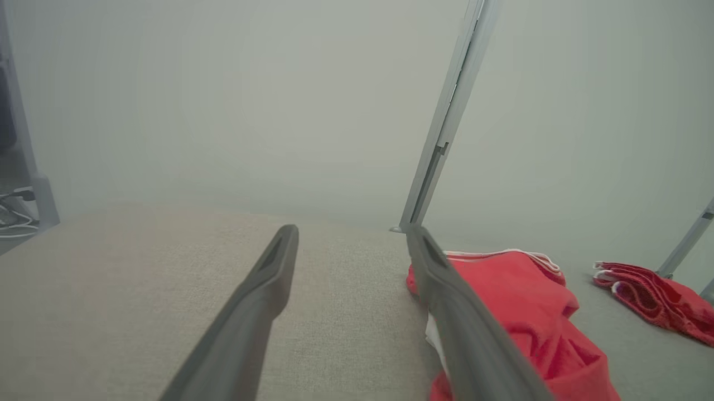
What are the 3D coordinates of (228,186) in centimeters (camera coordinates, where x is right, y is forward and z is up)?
(-32.8, 71.4, 1.9)

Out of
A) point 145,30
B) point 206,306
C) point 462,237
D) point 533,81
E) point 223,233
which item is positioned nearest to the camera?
point 206,306

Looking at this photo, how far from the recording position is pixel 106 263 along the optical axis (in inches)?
11.18

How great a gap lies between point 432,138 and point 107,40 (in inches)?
30.14

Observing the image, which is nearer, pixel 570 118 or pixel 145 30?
pixel 145 30

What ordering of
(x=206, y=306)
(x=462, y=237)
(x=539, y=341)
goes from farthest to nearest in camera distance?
(x=462, y=237) → (x=206, y=306) → (x=539, y=341)

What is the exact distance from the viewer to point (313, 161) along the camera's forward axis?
27.94 inches

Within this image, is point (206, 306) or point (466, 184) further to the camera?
point (466, 184)

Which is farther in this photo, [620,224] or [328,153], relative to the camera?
[620,224]

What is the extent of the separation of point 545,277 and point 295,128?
57.7 centimetres

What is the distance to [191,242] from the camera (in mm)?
342

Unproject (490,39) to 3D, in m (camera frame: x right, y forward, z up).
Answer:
(0.314, 0.637, 0.362)

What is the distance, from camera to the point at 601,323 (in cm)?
34.9

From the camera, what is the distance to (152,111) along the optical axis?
623 mm

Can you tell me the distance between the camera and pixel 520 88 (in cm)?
68.6

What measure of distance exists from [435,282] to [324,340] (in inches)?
8.00

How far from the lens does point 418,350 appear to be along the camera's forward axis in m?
0.253

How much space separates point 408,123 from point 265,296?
26.54 inches

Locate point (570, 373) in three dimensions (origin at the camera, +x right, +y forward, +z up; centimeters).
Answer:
(13.7, 17.0, -11.5)

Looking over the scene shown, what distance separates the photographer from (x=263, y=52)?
0.599 meters

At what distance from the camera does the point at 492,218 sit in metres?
0.830

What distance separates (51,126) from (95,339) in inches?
27.90

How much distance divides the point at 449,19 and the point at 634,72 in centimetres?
52.3
